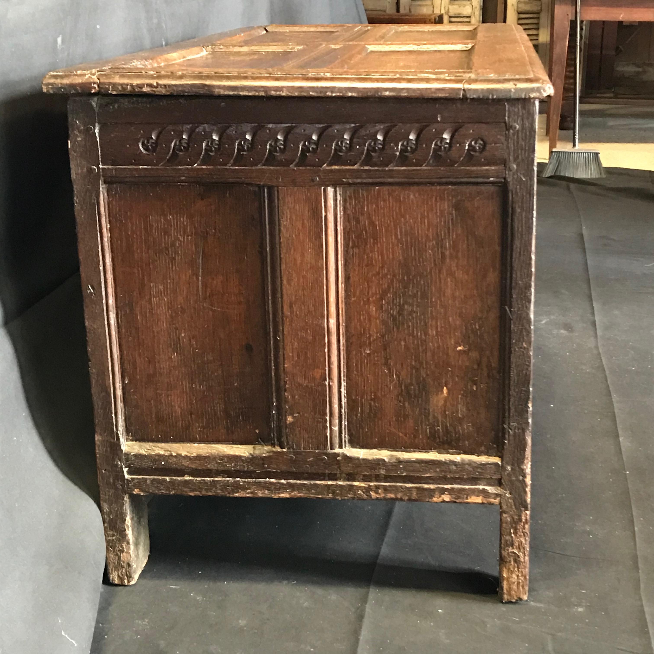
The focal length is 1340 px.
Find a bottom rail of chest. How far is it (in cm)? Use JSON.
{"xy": [309, 484], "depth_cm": 168.0}
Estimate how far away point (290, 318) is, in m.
1.621
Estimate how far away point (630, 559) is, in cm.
177.1
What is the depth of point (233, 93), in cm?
152.5
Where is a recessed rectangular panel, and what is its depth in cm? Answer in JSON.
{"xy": [422, 317], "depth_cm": 161.5}
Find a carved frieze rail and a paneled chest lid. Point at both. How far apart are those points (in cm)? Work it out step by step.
Carved frieze rail: at (303, 146), depth ≈ 155.6 cm
Paneled chest lid: at (326, 63), depth ≈ 170.5 cm
Gap in the image plane ≈ 12.9 cm
Depth gap = 170.5 - 155.6 = 14.9 cm
Total distance = sqrt(gap in the image plane^2 + depth gap^2) = sqrt(12.9^2 + 14.9^2) = 19.7 cm
